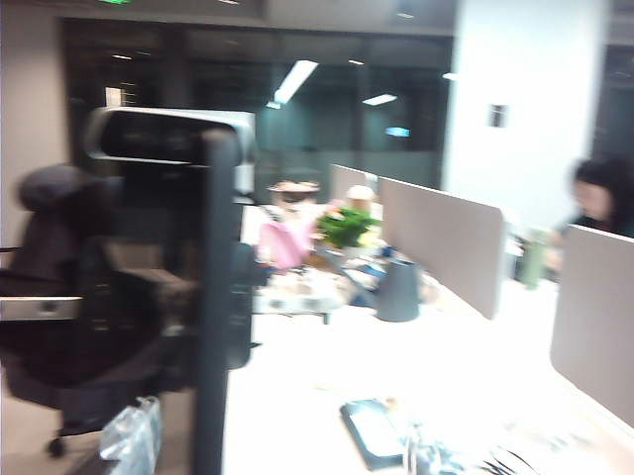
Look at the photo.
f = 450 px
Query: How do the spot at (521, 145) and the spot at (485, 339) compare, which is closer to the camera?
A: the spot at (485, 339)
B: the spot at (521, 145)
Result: A
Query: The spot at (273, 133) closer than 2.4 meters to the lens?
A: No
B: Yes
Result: A
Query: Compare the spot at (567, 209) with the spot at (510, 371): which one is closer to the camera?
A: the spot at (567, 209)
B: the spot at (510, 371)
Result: B
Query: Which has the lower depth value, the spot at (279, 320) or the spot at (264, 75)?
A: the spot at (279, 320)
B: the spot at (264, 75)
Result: A
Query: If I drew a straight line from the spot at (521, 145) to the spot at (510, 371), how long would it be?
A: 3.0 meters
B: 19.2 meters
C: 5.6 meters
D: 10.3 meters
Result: A
